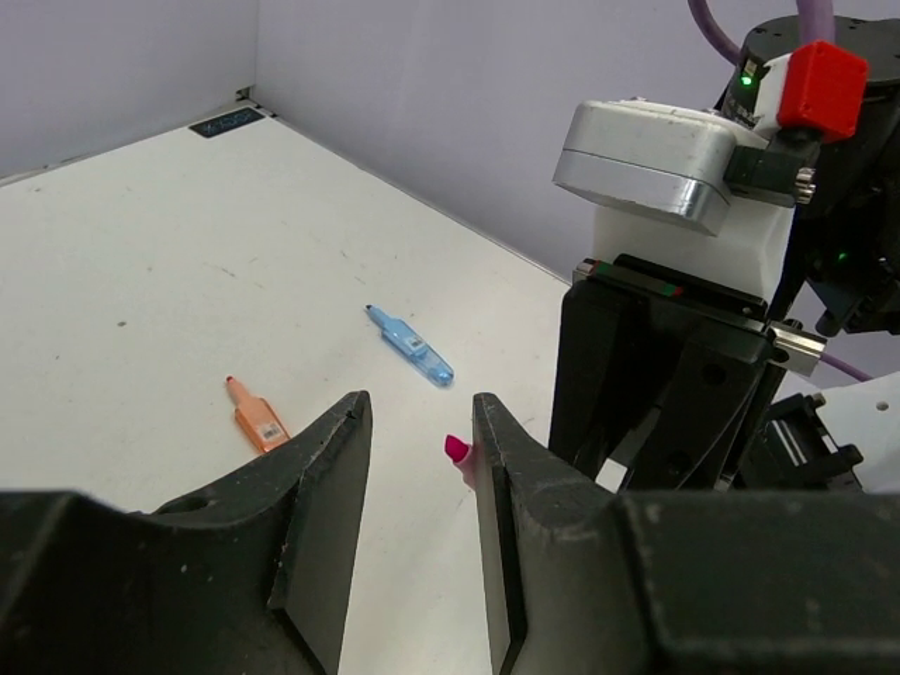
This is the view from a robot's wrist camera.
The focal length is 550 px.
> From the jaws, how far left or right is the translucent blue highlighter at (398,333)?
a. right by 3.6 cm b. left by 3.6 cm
b.
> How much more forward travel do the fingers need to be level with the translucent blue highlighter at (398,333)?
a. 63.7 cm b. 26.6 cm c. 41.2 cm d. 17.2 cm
b.
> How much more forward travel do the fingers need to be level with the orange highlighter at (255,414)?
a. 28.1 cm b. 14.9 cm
b.
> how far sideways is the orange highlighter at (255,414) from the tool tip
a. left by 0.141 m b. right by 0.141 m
a.
